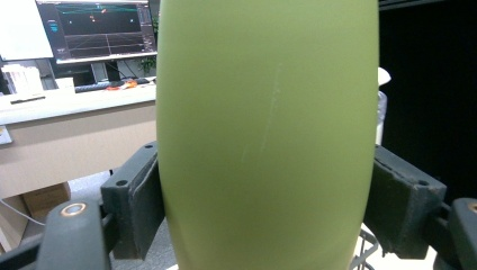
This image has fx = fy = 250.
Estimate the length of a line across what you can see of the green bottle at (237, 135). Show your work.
Physical span ≈ 5.9 cm
Opposite edges: (158, 135), (375, 135)
Apparent span = 375 - 158 = 217 px
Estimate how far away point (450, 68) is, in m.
0.619
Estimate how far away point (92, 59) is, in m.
1.449
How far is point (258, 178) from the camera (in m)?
0.059
